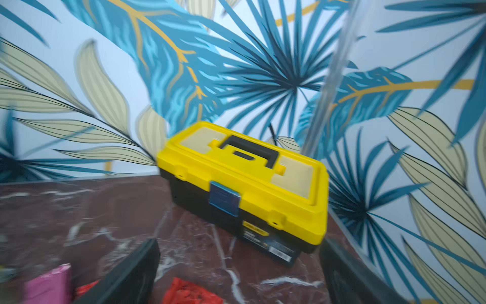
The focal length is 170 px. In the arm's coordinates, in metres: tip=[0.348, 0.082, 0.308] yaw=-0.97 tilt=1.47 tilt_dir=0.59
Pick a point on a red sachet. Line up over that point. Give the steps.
Red sachet: pixel (188, 292)
Going straight down, the gripper lands: below the picture
Gap right in the picture: about -0.064 m
Gap up in the picture: about 0.076 m
Picture right, in the arm's axes = (cos(yaw), sin(yaw)) = (cos(-0.97), sin(-0.97)) = (0.565, -0.825)
Picture up, in the arm's axes = (-sin(yaw), cos(yaw)) = (0.825, 0.565)
Move = gap right * picture right + gap up * picture up = -0.064 * (0.565, -0.825) + 0.076 * (0.825, 0.565) = (0.027, 0.096) m
New position = tip + move = (0.348, 0.082) + (0.027, 0.096) = (0.375, 0.178) m
Length of the move = sqrt(0.027^2 + 0.096^2) = 0.100 m
Lined up before moving (within 0.02 m)? 0.100 >= 0.02, so no
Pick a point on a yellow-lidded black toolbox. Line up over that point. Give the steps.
Yellow-lidded black toolbox: pixel (244, 184)
Going straight down, the gripper lands: below the picture
Gap right in the picture: about 0.020 m
Gap up in the picture: about 0.174 m
Picture right, in the arm's axes = (cos(yaw), sin(yaw)) = (cos(-0.97), sin(-0.97)) = (0.565, -0.825)
Picture up, in the arm's axes = (-sin(yaw), cos(yaw)) = (0.825, 0.565)
Move = gap right * picture right + gap up * picture up = 0.020 * (0.565, -0.825) + 0.174 * (0.825, 0.565) = (0.155, 0.082) m
New position = tip + move = (0.348, 0.082) + (0.155, 0.082) = (0.503, 0.164) m
Length of the move = sqrt(0.155^2 + 0.082^2) = 0.175 m
Lined up before moving (within 0.02 m)? 0.175 >= 0.02, so no
